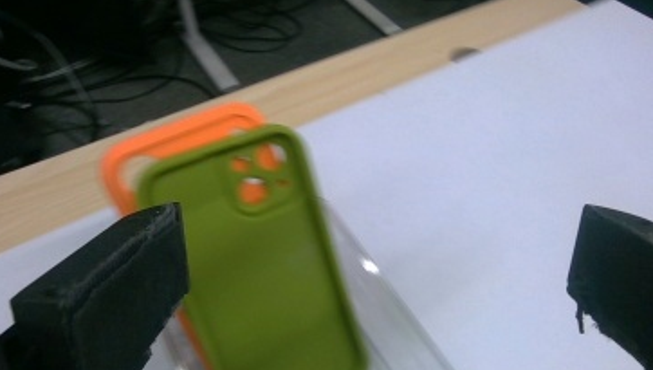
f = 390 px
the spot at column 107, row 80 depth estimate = 143.6 cm
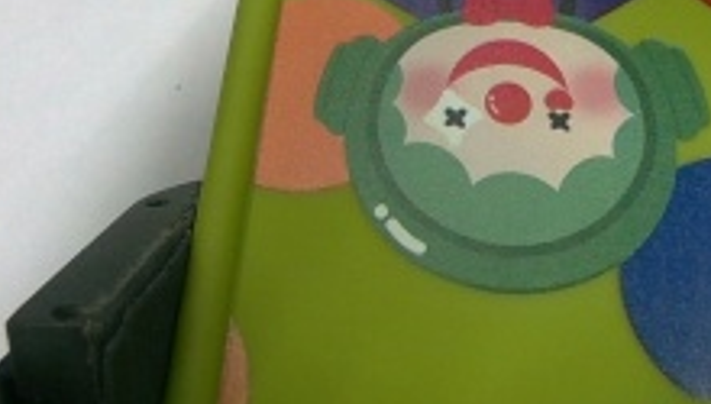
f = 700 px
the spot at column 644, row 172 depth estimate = 8.3 cm
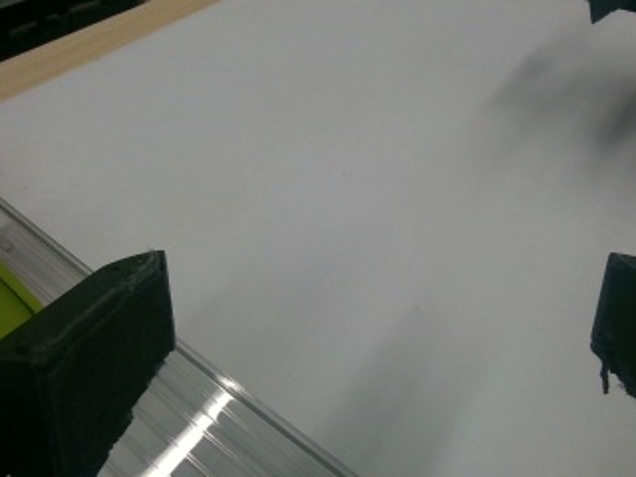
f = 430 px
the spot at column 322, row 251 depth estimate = 24.2 cm
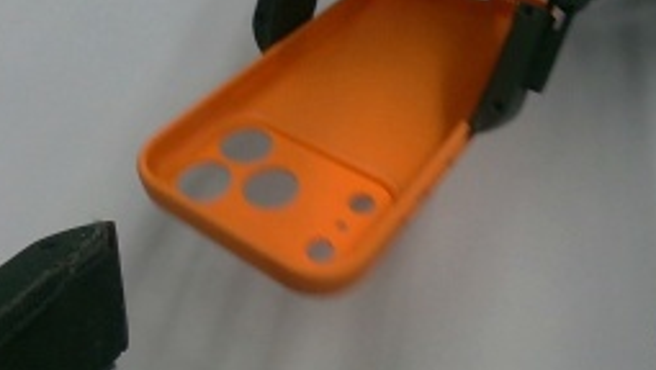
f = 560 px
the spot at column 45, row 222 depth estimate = 25.0 cm
